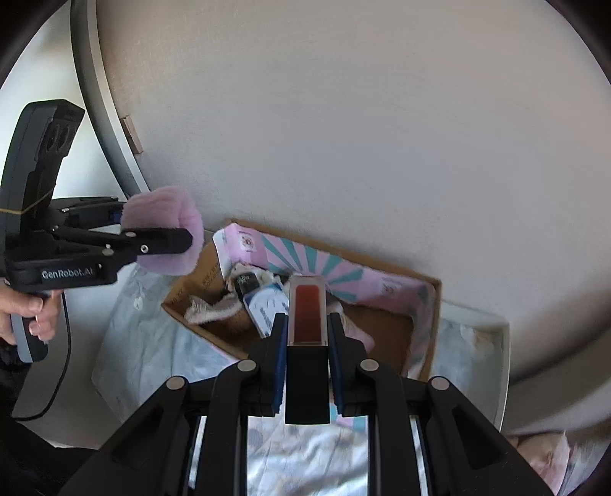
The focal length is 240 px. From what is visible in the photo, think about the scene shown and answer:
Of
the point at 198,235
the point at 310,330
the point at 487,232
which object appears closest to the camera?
the point at 310,330

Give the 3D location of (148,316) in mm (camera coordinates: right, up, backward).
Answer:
(-289, -106, -352)

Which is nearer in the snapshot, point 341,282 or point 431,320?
point 431,320

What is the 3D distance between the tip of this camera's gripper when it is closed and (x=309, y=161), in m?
0.170

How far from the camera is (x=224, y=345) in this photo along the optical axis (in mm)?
221

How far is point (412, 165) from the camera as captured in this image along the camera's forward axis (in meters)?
0.192

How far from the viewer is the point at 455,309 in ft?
0.967

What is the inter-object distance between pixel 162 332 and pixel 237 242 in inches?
8.12

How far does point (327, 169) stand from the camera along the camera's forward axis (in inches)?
9.03

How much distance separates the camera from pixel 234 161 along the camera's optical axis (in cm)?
26.7

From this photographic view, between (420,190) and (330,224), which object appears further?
(330,224)

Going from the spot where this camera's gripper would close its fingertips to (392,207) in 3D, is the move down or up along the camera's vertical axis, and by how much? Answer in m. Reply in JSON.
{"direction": "up", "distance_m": 0.092}

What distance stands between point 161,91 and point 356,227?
33.0cm

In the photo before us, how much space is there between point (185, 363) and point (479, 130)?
453 millimetres

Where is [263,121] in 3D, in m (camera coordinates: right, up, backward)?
(-0.044, 0.142, -0.211)

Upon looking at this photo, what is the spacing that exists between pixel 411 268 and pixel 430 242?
5.1 cm

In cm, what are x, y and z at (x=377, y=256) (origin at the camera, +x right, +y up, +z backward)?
(9.4, 0.2, -29.6)

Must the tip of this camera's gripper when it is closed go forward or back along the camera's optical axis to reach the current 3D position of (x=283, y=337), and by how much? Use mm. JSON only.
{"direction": "back", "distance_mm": 29}

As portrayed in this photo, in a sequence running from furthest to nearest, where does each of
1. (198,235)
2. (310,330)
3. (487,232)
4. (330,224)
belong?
(330,224) > (487,232) > (198,235) > (310,330)

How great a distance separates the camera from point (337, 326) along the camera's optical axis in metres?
0.106

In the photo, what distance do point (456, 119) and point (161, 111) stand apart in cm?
36.3

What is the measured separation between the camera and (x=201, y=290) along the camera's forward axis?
0.307 m

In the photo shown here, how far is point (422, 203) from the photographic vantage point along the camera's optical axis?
21.3 centimetres

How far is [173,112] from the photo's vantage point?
0.237 metres

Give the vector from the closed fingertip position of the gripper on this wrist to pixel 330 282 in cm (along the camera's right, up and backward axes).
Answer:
(3.5, 0.2, -20.9)

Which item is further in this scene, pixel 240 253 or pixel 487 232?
pixel 240 253

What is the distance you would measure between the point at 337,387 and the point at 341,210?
0.219 metres
